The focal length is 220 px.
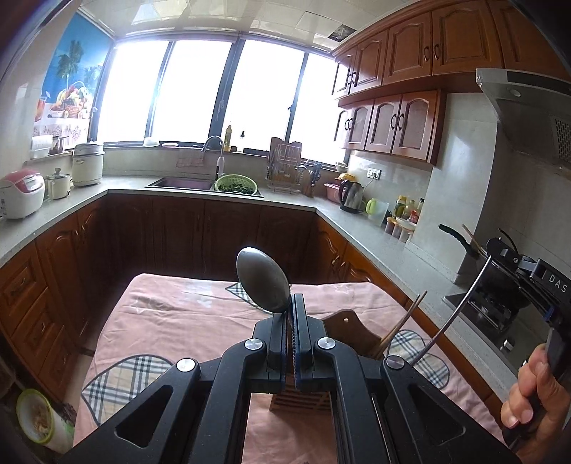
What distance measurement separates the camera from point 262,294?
10.9cm

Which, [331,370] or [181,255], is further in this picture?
[181,255]

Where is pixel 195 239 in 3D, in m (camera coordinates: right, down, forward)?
(-0.577, -0.014, 1.363)

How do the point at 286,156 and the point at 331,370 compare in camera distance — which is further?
the point at 286,156

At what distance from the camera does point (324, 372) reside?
0.070 m

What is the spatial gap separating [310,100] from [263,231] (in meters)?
1.259

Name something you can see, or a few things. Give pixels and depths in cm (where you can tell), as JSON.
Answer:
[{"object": "wooden holder", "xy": [299, 399]}, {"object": "spoon", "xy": [262, 280], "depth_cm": 10.9}]

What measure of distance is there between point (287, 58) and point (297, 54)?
0.330ft

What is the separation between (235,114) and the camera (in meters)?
1.715

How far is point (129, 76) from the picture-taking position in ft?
4.475

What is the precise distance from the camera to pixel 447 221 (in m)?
0.943

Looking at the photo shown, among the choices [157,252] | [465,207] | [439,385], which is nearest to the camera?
[439,385]

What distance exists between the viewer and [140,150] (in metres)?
1.632

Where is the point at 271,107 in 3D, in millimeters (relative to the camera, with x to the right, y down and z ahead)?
(-134, -1134, 1710)

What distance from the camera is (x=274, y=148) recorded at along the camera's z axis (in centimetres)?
171.8

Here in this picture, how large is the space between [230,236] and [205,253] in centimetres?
20.8

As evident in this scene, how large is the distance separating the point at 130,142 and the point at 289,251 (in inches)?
69.52

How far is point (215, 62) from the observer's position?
1.527 m
